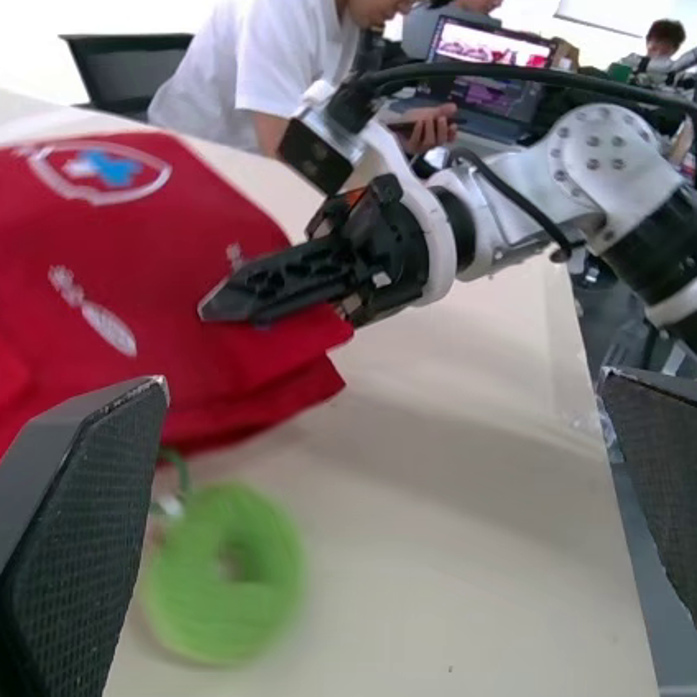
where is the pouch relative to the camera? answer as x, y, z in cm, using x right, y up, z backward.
(-10.9, 1.8, -28.4)
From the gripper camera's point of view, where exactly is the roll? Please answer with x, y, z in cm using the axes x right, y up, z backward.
(-3.8, -9.0, -24.2)
